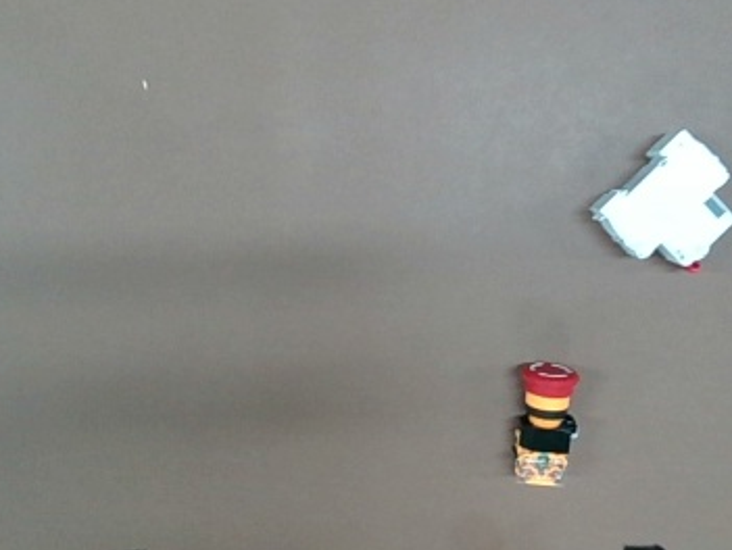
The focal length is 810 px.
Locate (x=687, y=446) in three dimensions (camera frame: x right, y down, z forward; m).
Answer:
(0.221, 0.119, 0.537)

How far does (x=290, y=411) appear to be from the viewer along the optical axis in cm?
55.6

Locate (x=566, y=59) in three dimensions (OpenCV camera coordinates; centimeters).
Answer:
(13.0, -14.0, 51.3)

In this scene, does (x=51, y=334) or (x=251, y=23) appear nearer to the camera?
(x=251, y=23)

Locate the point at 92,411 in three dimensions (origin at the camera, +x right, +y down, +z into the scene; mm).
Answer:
(-185, 93, 567)

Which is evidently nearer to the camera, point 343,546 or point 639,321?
point 639,321

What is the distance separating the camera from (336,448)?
0.557 metres

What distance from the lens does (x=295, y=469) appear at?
1.840 feet

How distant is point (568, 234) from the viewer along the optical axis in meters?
0.526

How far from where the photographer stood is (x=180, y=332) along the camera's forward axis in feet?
1.822

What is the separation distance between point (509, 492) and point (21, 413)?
13.31 inches

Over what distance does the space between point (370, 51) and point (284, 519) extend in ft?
1.059

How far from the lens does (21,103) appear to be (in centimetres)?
54.5

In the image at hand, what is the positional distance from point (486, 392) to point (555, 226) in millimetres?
122

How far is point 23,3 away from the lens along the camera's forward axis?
53.7cm

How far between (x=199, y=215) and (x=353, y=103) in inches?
4.97

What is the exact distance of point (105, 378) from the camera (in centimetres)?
56.4

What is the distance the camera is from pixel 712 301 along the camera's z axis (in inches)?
20.61

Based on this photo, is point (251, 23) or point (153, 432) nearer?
point (251, 23)

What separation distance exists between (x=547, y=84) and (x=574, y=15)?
47 mm
